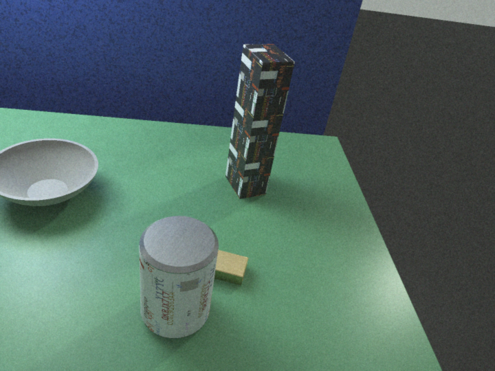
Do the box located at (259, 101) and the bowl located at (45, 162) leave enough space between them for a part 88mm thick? yes
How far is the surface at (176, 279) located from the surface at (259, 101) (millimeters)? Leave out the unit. 258
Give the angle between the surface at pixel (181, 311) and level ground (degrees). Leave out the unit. 90
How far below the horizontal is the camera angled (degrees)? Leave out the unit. 37
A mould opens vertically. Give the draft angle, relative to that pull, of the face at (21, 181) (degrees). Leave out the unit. 53
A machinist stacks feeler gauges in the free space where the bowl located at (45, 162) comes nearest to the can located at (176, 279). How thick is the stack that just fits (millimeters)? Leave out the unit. 157
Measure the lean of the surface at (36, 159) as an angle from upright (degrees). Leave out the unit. 46
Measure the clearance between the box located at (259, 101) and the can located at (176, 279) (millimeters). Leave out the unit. 175
